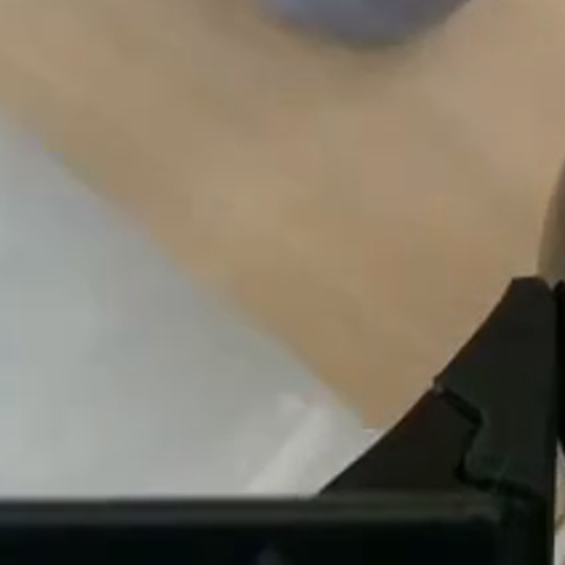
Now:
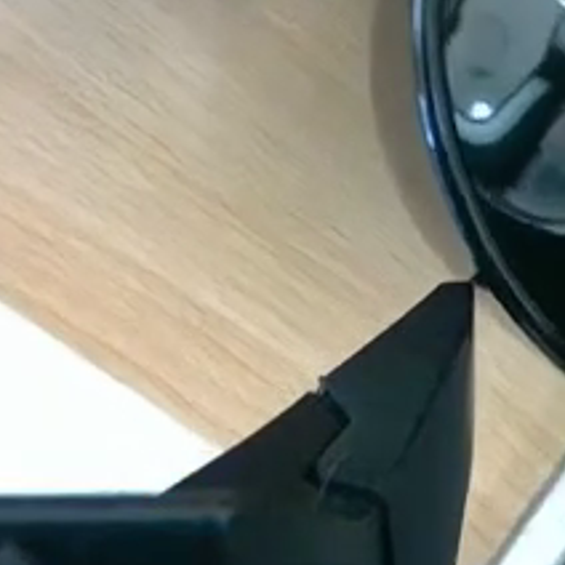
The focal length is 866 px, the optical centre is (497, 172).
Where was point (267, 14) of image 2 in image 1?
[413, 101]
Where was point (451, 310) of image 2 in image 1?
on the gripper
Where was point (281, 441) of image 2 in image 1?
on the gripper
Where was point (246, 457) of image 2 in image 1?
on the gripper
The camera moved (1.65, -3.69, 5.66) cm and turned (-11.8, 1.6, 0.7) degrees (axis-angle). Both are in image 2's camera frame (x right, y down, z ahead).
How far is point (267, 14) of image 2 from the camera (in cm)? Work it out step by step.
In image 1: (413, 101)
Lens distortion: small
Without the rotation = (413, 101) rotated by (11.8, -1.6, -0.7) degrees = (383, -84)
Shift in x = 383 - 267 = 116 px
Pixels from centre = 383 - 497 = -114 px
Depth = (focal length * move right - pixels from centre * move ahead) / shift = (866 * 1.65 - (-114) * 5.66) / 116 = (1428.9 - (-645.24)) / 116 = 2074.14 / 116 = 17.9 cm
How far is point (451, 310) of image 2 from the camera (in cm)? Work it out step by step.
In image 1: it moves with the camera, so can't triangulate
Depth by eye ≈ 9.6 cm
